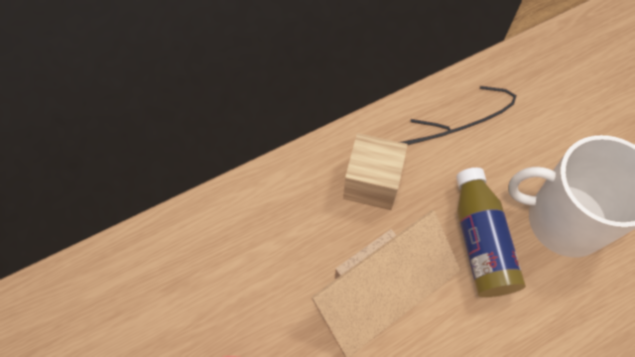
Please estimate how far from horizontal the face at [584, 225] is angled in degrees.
88
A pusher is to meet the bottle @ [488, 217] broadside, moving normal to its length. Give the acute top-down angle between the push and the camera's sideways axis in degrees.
8
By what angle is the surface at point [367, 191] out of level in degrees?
90
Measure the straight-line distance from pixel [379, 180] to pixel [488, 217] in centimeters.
11.6
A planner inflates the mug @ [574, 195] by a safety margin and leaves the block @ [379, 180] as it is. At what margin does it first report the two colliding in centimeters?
11.0
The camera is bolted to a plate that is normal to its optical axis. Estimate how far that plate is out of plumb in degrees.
64
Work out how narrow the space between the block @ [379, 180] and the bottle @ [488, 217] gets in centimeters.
6.0
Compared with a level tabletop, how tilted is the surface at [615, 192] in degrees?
87
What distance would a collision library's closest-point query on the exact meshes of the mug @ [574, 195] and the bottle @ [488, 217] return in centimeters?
1.2
